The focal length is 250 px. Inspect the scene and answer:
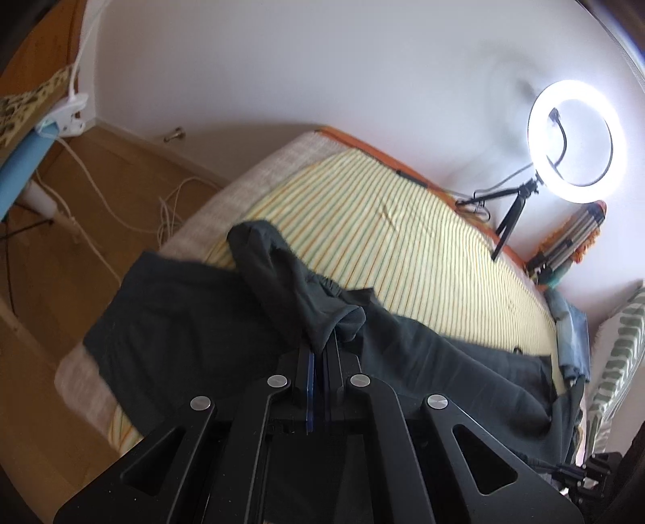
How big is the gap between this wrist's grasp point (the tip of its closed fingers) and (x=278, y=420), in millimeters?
69

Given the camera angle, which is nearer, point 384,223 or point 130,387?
point 130,387

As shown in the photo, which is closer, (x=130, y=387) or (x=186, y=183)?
(x=130, y=387)

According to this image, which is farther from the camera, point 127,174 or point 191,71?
point 127,174

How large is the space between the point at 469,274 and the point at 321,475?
33.8cm

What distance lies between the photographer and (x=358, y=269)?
0.259m

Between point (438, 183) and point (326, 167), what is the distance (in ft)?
1.011

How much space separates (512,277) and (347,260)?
410mm

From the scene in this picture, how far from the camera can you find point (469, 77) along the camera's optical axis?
0.314m

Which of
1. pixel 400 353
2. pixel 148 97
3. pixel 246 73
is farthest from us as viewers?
pixel 148 97

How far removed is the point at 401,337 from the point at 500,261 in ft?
1.295

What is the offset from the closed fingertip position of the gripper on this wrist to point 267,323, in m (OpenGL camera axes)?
(-0.038, -0.008, -0.048)

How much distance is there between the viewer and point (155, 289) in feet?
0.551

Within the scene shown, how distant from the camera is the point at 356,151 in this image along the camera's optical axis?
433 millimetres

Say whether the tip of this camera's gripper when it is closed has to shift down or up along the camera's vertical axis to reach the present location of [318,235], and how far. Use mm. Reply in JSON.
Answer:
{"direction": "up", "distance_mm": 67}

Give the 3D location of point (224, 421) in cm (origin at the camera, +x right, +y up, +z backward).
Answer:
(-2.9, -4.7, -6.0)

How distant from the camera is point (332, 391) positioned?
0.073m

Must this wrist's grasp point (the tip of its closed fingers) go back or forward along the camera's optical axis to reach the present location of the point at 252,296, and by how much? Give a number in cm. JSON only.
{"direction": "forward", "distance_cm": 5.7}

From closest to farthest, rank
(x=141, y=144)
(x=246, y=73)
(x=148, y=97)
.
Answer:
1. (x=246, y=73)
2. (x=148, y=97)
3. (x=141, y=144)

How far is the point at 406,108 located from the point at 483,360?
480mm

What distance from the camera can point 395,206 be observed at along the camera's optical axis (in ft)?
1.183

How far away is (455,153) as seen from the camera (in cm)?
44.3

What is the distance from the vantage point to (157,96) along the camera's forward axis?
0.553 metres

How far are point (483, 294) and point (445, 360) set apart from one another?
192 millimetres

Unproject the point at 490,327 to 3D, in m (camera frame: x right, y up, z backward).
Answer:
(0.247, -0.089, -0.288)

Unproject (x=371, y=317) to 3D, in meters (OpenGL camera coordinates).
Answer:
(0.040, -0.040, -0.188)

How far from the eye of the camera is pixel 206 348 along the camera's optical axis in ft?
0.506
